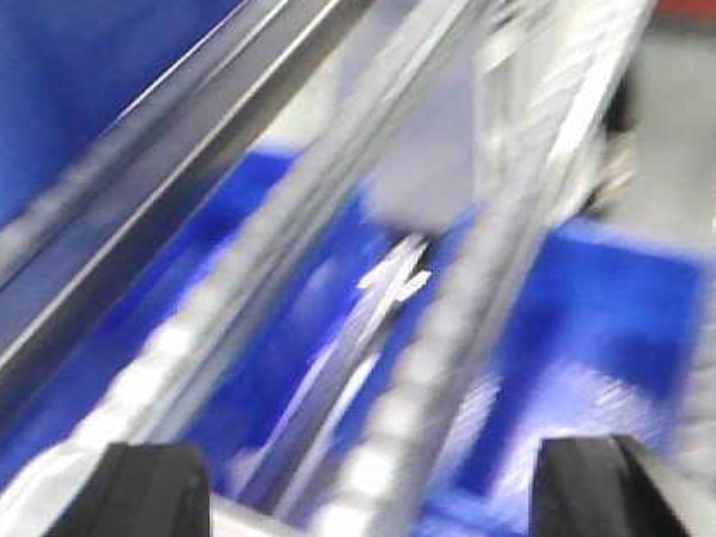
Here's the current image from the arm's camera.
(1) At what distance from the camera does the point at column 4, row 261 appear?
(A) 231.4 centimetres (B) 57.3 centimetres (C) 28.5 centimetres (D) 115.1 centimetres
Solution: (B)
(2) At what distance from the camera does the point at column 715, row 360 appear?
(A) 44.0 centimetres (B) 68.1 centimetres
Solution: (A)
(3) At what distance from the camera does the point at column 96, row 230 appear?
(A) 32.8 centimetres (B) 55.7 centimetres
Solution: (B)
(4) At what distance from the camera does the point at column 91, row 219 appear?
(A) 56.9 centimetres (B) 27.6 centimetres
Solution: (A)
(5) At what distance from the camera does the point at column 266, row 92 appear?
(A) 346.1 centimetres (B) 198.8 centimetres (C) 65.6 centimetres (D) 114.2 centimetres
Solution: (C)
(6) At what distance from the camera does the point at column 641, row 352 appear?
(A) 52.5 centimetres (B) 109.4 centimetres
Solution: (B)
